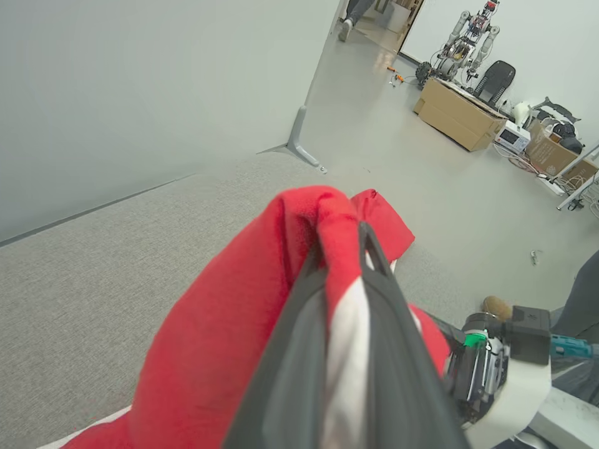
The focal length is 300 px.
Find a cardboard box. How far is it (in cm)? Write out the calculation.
Location: (448, 108)
Edges: (422, 92), (493, 137)
Apparent size = √((493 - 422)² + (137 - 92)²) = 84 px
True size ≈ 74.3 cm
Distance from the camera = focal length · true size / apparent size = 300 · 74.3 / 84 = 265.4 cm
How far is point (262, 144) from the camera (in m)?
1.07
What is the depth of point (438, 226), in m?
1.56
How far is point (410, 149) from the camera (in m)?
2.15
